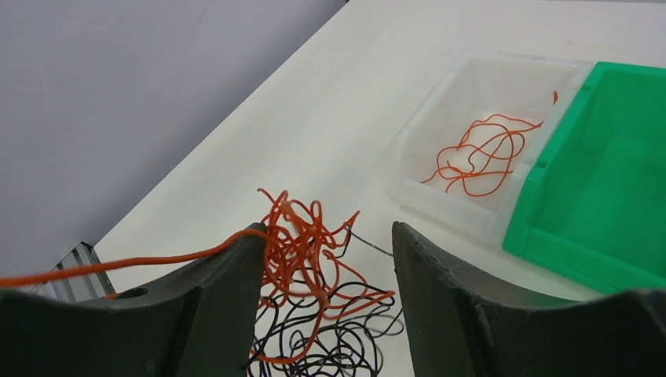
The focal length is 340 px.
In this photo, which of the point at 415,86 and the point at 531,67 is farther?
the point at 415,86

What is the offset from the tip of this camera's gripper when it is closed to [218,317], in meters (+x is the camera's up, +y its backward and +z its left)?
(-0.016, 0.063, 0.027)

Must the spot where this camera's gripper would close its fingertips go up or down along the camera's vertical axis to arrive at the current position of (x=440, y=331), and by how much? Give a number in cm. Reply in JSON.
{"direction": "down", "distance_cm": 1.8}

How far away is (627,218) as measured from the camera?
28.6 cm

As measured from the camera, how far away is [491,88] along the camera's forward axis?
0.380 metres

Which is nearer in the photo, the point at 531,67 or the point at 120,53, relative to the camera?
the point at 531,67

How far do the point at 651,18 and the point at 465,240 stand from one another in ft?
1.186

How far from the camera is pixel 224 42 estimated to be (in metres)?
0.613

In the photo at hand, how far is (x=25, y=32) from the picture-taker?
1.421 feet

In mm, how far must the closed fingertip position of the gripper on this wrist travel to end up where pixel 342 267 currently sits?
223

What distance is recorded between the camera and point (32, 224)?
0.516 metres

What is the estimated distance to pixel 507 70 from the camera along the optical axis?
350mm

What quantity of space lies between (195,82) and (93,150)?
0.198 meters

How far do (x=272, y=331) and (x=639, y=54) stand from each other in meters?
0.504

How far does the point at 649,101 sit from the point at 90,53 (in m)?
0.660

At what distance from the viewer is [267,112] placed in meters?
0.585

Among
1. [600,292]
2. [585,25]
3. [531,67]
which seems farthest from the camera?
[585,25]

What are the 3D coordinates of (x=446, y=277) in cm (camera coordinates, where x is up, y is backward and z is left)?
(-2.2, -8.5, -2.9)

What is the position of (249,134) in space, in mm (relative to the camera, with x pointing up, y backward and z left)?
(92, -566, 137)

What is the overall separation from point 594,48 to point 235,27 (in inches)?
21.66

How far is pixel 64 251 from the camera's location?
0.562 m

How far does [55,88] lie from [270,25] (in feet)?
1.230

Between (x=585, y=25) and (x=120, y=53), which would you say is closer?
(x=585, y=25)

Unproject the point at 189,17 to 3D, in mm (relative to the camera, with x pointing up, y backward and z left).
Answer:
(285, -557, 234)

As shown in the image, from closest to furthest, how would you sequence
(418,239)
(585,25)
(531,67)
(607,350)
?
1. (607,350)
2. (418,239)
3. (531,67)
4. (585,25)

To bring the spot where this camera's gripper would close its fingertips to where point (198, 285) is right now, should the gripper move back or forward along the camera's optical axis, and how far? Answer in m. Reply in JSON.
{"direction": "back", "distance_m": 0.070}

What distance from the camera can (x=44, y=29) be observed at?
443 mm
